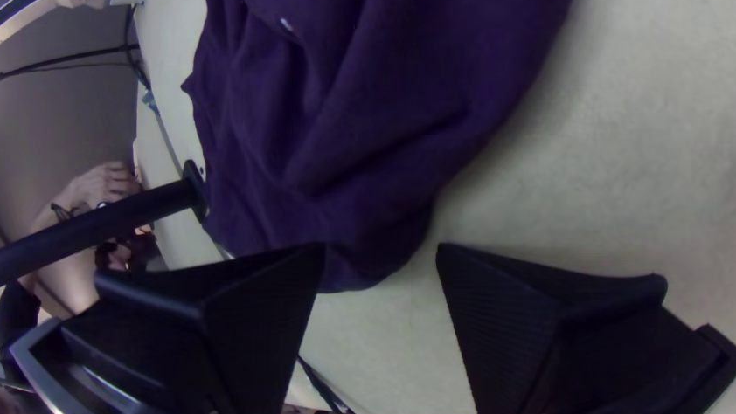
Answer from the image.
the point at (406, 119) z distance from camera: 8.3 cm.
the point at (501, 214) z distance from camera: 9.9 cm.
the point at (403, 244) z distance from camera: 11.6 cm.
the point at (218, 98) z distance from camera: 15.9 cm.
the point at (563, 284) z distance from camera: 5.0 cm.
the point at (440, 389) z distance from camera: 15.2 cm.
